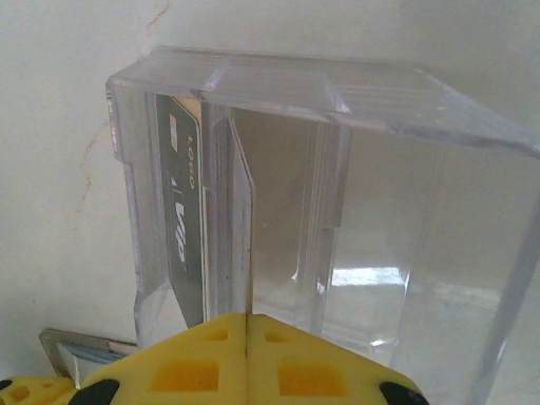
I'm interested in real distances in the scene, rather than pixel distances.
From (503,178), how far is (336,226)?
0.176 feet

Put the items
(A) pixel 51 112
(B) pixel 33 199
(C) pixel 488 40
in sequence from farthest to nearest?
(B) pixel 33 199 → (A) pixel 51 112 → (C) pixel 488 40

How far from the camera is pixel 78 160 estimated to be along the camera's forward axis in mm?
183

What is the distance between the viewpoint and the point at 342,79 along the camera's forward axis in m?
0.123

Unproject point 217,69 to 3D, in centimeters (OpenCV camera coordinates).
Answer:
(-1.7, -4.3, 13.3)

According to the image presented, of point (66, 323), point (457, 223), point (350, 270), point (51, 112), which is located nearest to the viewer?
point (457, 223)

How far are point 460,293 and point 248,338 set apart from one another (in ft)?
0.315

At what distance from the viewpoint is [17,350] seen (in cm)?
27.8

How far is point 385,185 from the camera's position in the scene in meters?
0.139

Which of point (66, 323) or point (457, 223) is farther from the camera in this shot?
point (66, 323)

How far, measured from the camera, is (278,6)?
0.416 feet

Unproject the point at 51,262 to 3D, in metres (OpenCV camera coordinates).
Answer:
(-0.121, 0.033, 0.222)

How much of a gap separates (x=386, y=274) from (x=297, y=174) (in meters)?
0.048

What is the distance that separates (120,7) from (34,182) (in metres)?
0.105

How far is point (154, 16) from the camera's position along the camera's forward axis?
14.2 cm

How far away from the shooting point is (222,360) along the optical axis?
0.071 meters

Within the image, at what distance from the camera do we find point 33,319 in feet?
0.832

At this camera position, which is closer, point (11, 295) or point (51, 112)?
point (51, 112)

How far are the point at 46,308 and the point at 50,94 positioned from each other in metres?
0.137

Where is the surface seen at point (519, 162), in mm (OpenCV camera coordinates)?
(71, -11, 122)

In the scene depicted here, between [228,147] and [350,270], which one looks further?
[350,270]

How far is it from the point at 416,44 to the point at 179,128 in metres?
0.078

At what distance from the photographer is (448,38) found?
11.5cm
